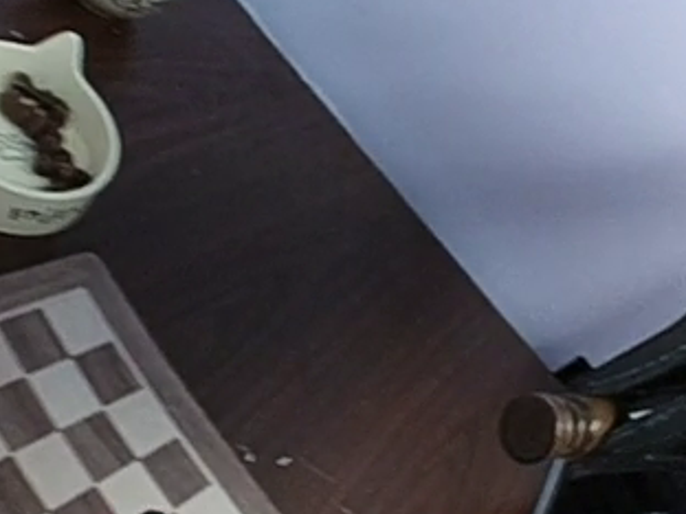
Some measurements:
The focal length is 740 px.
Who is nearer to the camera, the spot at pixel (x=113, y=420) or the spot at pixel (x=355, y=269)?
the spot at pixel (x=113, y=420)
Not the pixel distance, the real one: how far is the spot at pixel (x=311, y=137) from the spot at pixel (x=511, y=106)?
21.2 centimetres
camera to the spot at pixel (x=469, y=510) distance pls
53.0 centimetres
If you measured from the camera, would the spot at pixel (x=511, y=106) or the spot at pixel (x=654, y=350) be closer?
the spot at pixel (x=654, y=350)
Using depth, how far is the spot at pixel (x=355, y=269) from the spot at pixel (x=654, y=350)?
45.8 centimetres
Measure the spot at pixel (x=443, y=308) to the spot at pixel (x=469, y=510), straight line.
21.0 centimetres
